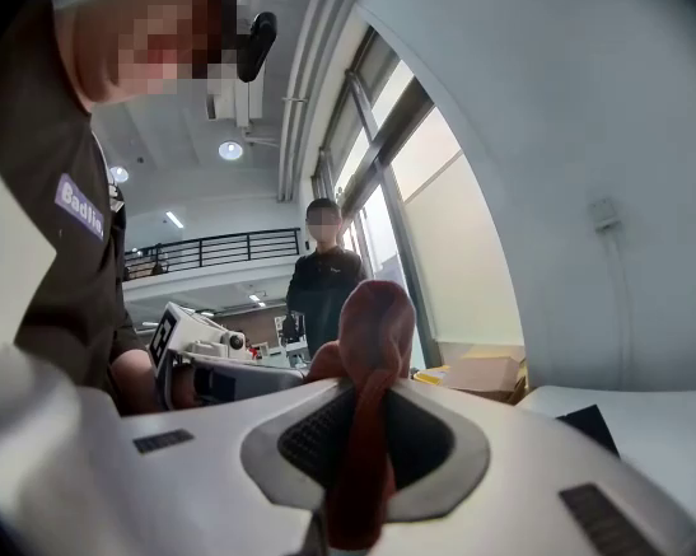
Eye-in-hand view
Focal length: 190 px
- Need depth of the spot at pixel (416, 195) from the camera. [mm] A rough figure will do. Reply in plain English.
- I'd say 1420 millimeters.
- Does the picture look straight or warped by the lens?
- Warped, like a fisheye view
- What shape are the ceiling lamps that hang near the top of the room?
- Round
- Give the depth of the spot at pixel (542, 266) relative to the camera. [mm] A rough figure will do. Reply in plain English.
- Around 445 millimeters.
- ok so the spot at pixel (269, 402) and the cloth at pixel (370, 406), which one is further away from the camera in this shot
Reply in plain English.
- That's the cloth at pixel (370, 406).
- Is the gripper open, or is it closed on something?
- Closed on reddish fabric
